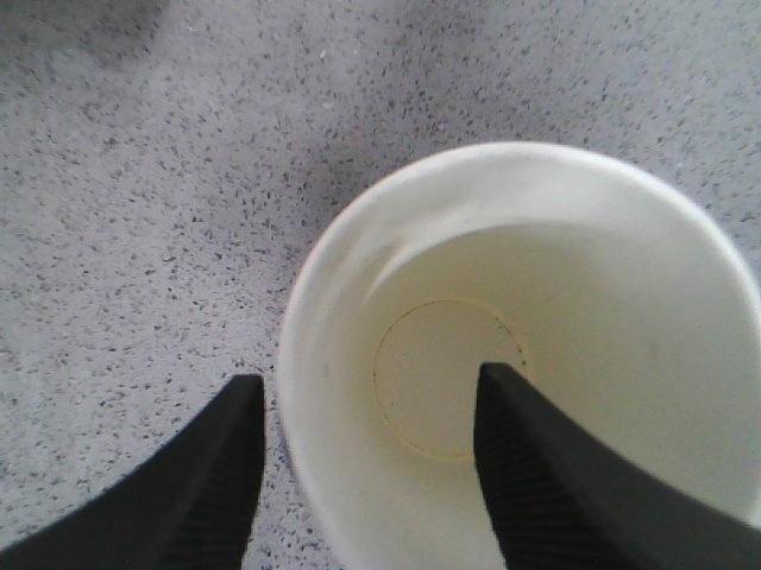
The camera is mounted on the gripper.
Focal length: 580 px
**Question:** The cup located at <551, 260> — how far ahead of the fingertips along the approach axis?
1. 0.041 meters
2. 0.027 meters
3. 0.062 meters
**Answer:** 1.

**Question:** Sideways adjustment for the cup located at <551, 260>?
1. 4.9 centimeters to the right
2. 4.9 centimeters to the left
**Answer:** 1.

